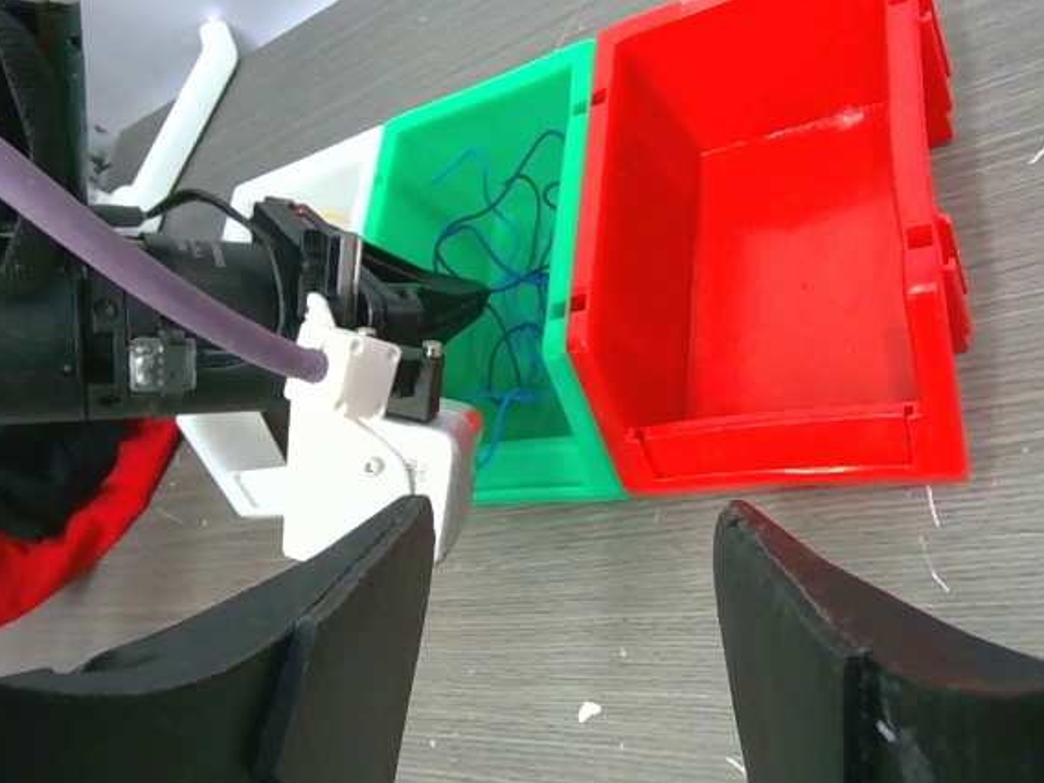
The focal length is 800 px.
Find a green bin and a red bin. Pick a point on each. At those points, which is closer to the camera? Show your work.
Green bin: pixel (471, 135), depth ≈ 35.7 cm
Red bin: pixel (769, 324), depth ≈ 32.5 cm
Depths: 32.5 < 35.7
Closer to the camera: red bin
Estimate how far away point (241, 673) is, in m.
0.069
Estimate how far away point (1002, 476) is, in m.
0.262
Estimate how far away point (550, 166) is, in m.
0.361
